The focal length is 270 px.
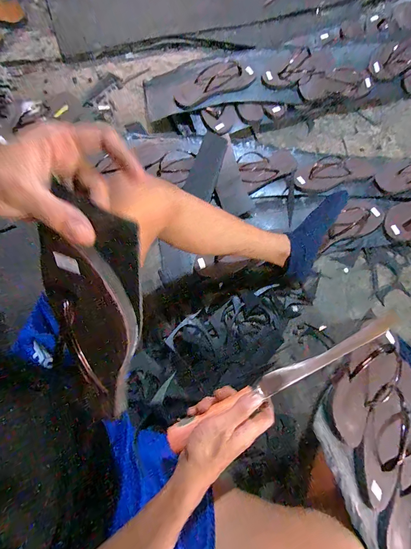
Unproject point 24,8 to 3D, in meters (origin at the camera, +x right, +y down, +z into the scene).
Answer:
(-0.548, -0.805, 0.823)

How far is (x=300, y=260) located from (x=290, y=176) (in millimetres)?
242

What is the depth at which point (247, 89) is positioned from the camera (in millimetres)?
769

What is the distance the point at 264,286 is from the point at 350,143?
53.7 centimetres

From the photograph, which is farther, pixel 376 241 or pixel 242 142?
pixel 242 142

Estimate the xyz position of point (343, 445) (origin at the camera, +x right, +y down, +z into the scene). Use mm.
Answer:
(178, 220, 349)

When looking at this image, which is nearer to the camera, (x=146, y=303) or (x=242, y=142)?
(x=146, y=303)

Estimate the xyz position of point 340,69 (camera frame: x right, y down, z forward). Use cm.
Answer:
(40.1, -60.8, 80.5)

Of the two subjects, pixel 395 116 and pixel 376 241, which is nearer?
pixel 376 241

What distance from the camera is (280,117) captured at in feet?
2.60

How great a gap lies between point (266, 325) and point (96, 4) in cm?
144.1

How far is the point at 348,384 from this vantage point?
0.39m

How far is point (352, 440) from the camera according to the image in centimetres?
35.5

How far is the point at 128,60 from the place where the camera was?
2.725 ft

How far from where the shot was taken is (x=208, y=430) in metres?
0.31

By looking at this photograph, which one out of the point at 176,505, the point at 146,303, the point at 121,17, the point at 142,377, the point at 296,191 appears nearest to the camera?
the point at 176,505

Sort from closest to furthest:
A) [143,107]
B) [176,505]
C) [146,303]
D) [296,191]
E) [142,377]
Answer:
1. [176,505]
2. [142,377]
3. [146,303]
4. [296,191]
5. [143,107]

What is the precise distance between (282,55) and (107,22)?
2.887ft

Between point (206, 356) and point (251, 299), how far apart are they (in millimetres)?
162

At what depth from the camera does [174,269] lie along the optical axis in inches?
25.00

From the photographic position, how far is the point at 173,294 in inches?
24.35

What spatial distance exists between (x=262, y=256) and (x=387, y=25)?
0.88 meters

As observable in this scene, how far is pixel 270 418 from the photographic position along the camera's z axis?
13.77 inches
